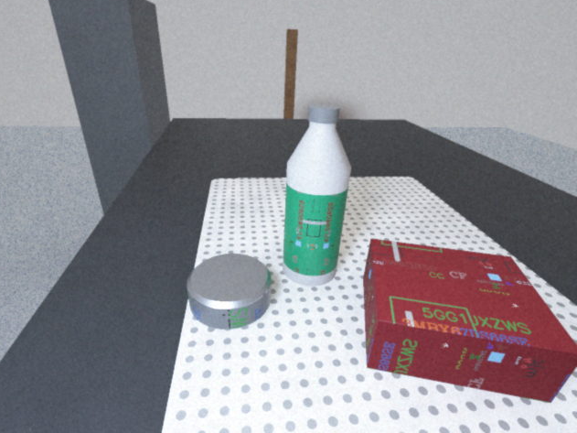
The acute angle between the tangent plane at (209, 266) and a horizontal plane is 0°.
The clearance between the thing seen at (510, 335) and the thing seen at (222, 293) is 9.8 centimetres.
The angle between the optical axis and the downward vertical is 61°.
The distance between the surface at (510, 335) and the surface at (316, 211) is 18.6 centimetres.
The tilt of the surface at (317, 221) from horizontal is 90°.
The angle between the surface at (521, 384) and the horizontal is 90°.
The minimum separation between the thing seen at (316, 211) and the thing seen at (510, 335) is 3.2 centimetres.
